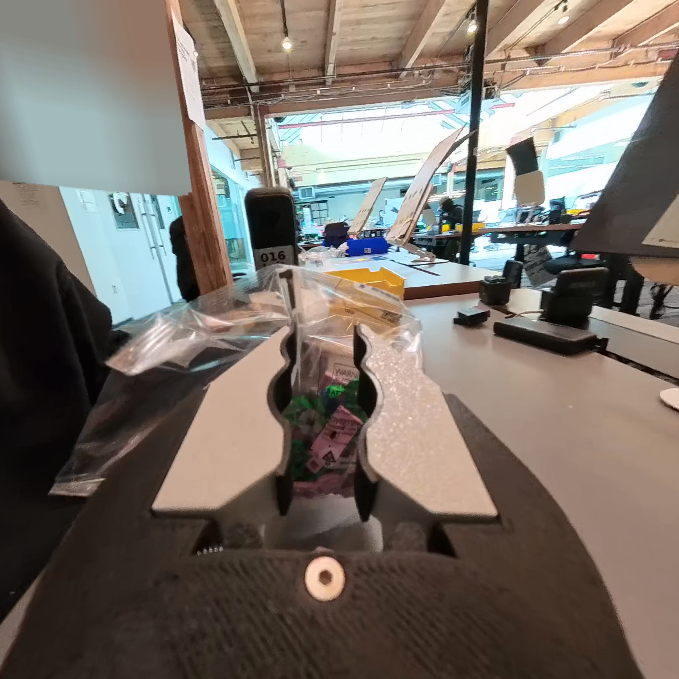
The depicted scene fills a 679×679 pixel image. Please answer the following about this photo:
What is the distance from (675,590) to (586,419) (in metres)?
0.168

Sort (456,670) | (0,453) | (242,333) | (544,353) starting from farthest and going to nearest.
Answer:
1. (544,353)
2. (0,453)
3. (242,333)
4. (456,670)

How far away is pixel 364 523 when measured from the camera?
219 millimetres

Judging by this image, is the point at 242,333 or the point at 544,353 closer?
the point at 242,333

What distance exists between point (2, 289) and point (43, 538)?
18.9 cm

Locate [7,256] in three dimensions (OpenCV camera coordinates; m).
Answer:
(-0.265, -0.065, 0.250)

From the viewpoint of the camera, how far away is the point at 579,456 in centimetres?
26.9

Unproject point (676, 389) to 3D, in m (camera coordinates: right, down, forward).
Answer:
(0.350, 0.054, 0.350)

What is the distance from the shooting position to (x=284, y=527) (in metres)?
0.221

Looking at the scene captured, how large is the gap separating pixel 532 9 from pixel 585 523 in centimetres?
629.5

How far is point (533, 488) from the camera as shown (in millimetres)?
68

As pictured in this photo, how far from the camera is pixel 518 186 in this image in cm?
264.7

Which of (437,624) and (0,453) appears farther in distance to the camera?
(0,453)

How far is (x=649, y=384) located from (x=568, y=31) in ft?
24.645

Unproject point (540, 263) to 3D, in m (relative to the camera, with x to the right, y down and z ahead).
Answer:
(2.010, -0.745, 3.379)

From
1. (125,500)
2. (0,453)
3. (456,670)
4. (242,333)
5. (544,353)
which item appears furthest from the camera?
(544,353)

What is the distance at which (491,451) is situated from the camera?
0.076m

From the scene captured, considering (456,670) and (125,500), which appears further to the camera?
(125,500)

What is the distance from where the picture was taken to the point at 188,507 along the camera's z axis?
0.199ft

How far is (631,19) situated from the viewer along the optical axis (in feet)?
17.223

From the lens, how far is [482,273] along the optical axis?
1009mm

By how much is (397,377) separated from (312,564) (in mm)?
60

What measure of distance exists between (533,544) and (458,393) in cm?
34.3
